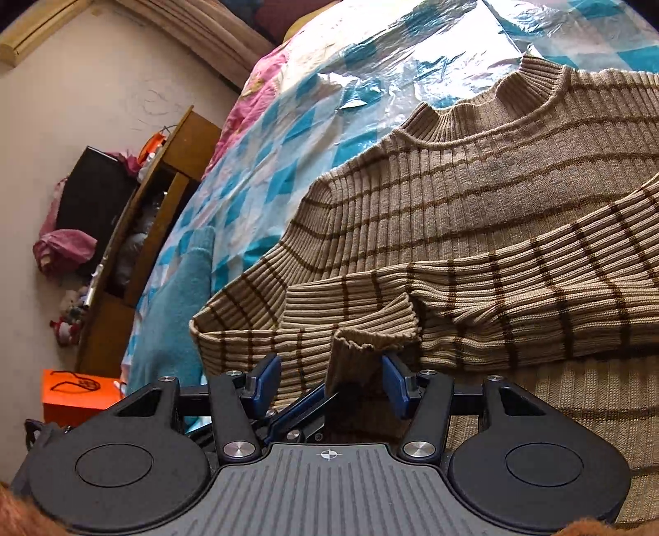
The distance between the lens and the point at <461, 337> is 15.1 cm.
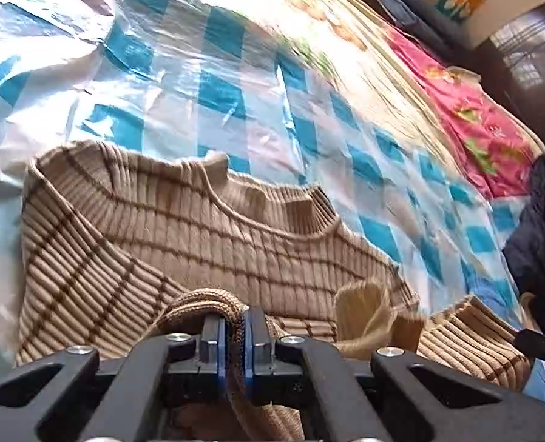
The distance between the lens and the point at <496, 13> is 165.6 cm.
